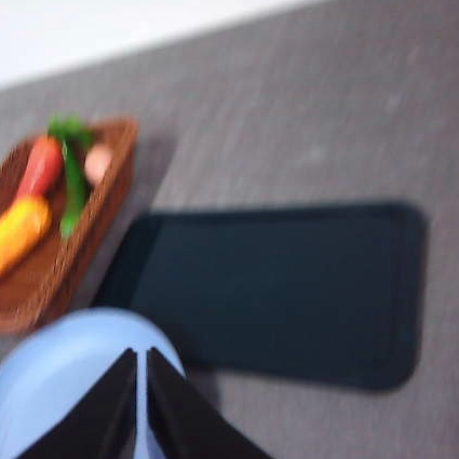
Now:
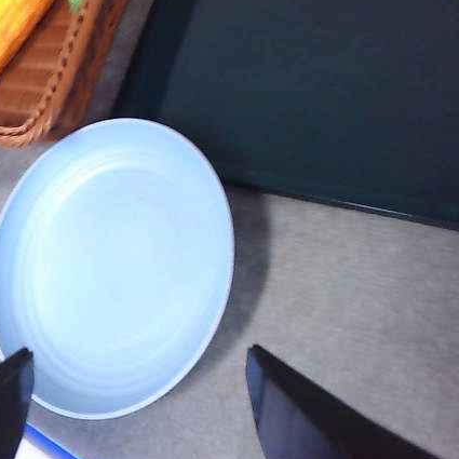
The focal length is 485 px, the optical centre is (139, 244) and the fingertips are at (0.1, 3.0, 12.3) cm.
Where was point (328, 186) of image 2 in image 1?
[263, 363]
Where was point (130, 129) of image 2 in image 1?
[107, 316]
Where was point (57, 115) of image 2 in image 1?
[45, 308]
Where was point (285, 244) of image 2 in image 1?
[233, 410]
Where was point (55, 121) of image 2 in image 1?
[43, 313]
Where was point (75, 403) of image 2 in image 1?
out of view
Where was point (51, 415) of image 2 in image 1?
out of view
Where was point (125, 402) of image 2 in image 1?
out of view
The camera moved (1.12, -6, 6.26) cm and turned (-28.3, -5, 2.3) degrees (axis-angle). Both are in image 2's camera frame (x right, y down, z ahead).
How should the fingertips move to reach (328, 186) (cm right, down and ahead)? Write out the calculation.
In image 1: (263, 363)
Lens distortion: small
Without the rotation = (263, 363) rotated by (28.3, 5, -2.3) degrees = (311, 112)
Shift in y = 112 - 186 = -74 px
Pixels from centre = 112 - 244 = -132 px
Depth = (focal length × move down - pixels from centre × move ahead) / shift = (485 × (-6) - (-132) × 6.26) / (-74) = (-2910 - (-826.32)) / (-74) = -2083.68 / (-74) = 28.2 cm
Right of the camera = (x - centre x) × depth / focal length = (328 - 139) × 28.2 / 485 = 11.0 cm
Down from the camera = (y - centre y) × depth / focal length = (186 - 244) × 28.2 / 485 = -3.4 cm
From the fingertips = (right, down, depth) - fingertips = (11.0, -3.4, 28.2) - (0.1, 3.0, 12.3) = (10.9, -6.4, 15.9) cm
Between the fingers? no
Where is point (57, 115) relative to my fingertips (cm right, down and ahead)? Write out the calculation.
In image 1: (45, 308)
Lens distortion: small
Without the rotation = (45, 308) rotated by (28.3, 5, -2.3) degrees = (83, 64)
Shift in y = 64 - 115 = -51 px
Pixels from centre = 64 - 244 = -180 px
Depth = (focal length × move down - pixels from centre × move ahead) / shift = (485 × (-6) - (-180) × 6.26) / (-51) = (-2910 - (-1126.8)) / (-51) = -1783.2 / (-51) = 35.0 cm
Right of the camera = (x - centre x) × depth / focal length = (57 - 139) × 35.0 / 485 = -5.9 cm
Down from the camera = (y - centre y) × depth / focal length = (115 - 244) × 35.0 / 485 = -9.3 cm
From the fingertips = (right, down, depth) - fingertips = (-5.9, -9.3, 35.0) - (0.1, 3.0, 12.3) = (-6.0, -12.3, 22.7) cm
Between the fingers? no
